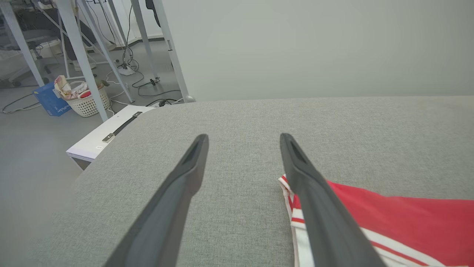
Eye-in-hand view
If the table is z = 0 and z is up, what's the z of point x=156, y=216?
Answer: 6.3 inches
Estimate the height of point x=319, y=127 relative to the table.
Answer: 0.0 inches
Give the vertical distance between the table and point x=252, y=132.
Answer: 0.0 inches
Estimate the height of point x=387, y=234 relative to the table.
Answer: 0.7 inches
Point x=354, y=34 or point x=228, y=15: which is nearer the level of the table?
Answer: Point x=354, y=34
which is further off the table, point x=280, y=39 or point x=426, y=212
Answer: Point x=280, y=39
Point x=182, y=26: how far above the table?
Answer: 4.9 inches
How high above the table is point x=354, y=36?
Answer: 2.2 inches
